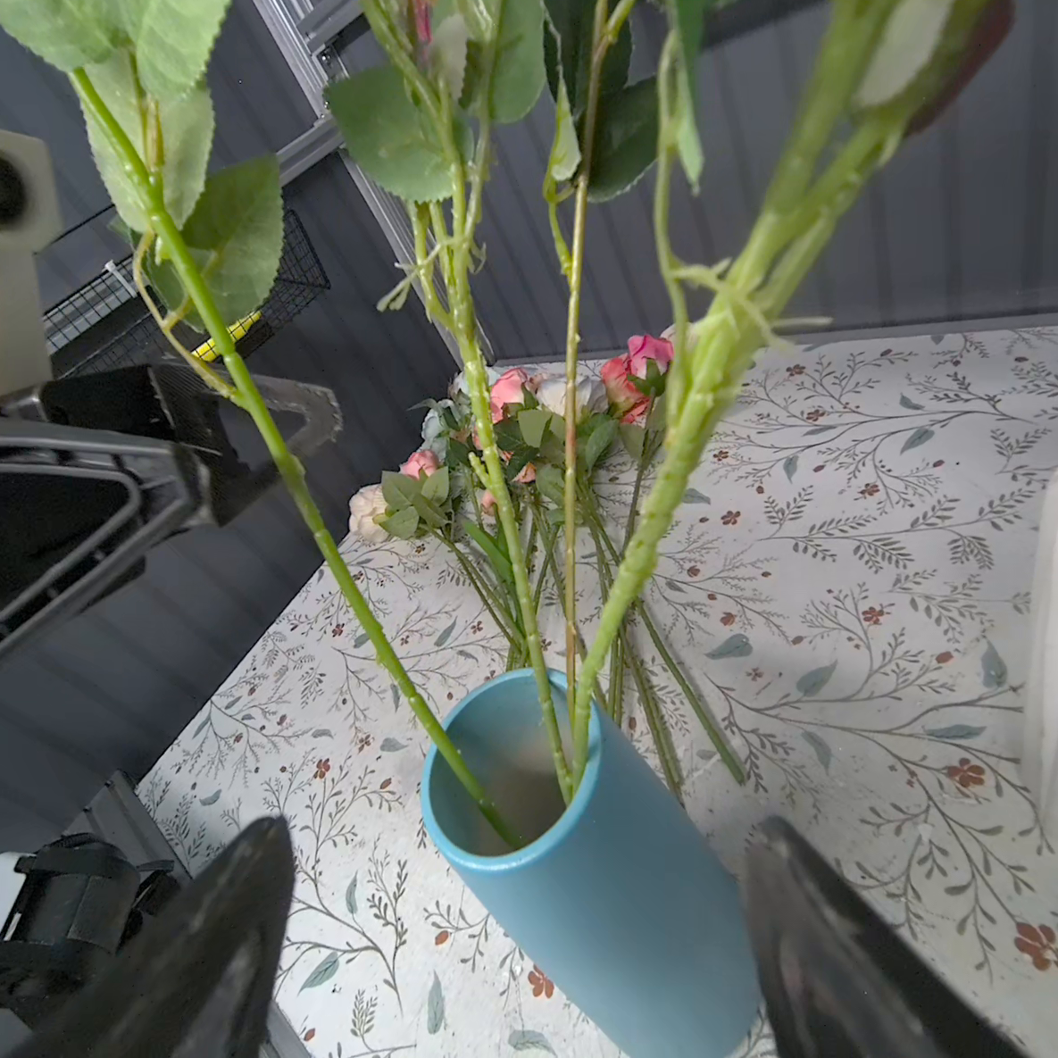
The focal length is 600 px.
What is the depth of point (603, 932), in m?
0.209
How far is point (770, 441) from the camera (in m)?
0.569
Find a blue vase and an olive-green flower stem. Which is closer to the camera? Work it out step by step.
Blue vase: pixel (613, 899), depth ≈ 20.3 cm
Olive-green flower stem: pixel (149, 189), depth ≈ 15.7 cm
Compare the depths: 15.7 < 20.3
Answer: olive-green flower stem
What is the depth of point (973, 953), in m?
0.281
